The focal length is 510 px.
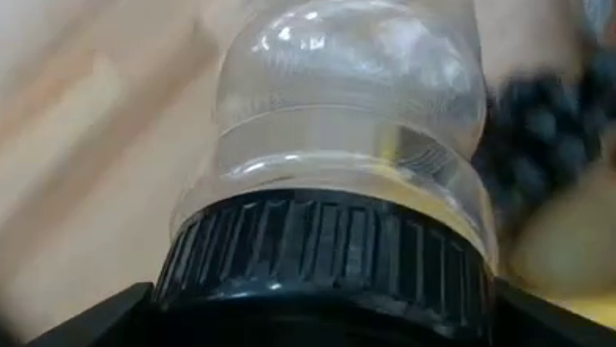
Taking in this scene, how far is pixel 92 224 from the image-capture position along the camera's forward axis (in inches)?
11.16

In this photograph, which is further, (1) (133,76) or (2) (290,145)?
(1) (133,76)

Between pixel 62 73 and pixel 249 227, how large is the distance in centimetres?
24.4

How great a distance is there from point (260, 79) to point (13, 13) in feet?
0.771

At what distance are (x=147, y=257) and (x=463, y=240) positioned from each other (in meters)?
0.232

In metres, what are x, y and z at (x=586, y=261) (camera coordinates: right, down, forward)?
(0.140, 0.045, 0.263)

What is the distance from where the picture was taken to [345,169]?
9.0 cm

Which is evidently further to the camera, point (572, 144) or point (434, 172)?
point (572, 144)

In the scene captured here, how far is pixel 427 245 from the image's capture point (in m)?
0.084

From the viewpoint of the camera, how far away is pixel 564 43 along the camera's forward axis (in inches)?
11.70

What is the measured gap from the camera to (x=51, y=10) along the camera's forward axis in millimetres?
280

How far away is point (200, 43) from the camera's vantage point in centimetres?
28.5

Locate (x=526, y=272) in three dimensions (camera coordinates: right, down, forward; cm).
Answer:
(11.9, 5.4, 28.2)

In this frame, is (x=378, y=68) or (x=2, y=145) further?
(x=2, y=145)

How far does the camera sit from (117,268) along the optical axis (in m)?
0.285

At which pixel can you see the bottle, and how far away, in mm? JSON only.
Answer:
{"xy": [341, 191], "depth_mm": 86}

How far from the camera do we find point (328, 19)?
0.117m
